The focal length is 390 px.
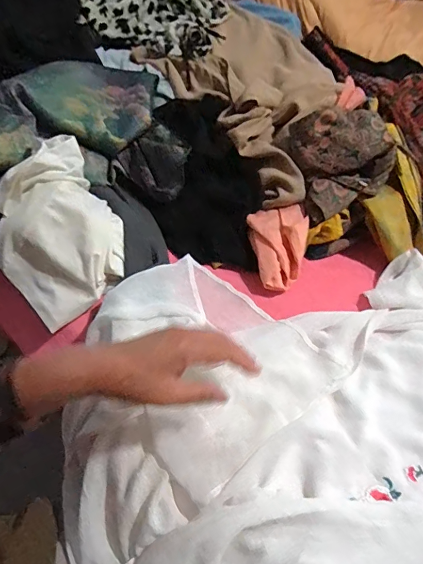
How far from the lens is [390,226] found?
0.60 metres

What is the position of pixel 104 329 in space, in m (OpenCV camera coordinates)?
(-0.130, 0.061, 0.480)

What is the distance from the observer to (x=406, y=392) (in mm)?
468

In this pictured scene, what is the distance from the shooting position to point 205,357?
14.20 inches

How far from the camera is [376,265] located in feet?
2.00

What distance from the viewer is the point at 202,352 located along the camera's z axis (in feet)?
1.18

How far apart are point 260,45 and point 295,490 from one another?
77.1 cm

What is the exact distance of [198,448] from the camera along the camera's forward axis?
0.41 metres

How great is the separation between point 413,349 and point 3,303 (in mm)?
690

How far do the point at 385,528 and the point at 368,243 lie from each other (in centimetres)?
41.1

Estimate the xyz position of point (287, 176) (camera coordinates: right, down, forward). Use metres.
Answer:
(0.115, -0.151, 0.610)

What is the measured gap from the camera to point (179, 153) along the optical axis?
2.031 ft

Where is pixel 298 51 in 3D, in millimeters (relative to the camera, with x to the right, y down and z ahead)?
(159, -401, 766)

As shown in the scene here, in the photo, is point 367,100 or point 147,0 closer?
point 367,100

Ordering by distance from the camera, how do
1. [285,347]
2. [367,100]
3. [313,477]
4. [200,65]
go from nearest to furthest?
[313,477], [285,347], [367,100], [200,65]

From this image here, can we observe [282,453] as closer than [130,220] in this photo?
Yes

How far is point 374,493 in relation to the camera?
387 millimetres

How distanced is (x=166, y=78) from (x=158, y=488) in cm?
66.6

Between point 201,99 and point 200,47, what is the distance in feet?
0.40

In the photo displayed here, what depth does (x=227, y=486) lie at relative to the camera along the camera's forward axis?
38.8 centimetres

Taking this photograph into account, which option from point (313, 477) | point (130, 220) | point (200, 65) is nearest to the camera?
point (313, 477)

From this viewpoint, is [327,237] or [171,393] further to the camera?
[327,237]

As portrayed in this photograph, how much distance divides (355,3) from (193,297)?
79.1cm
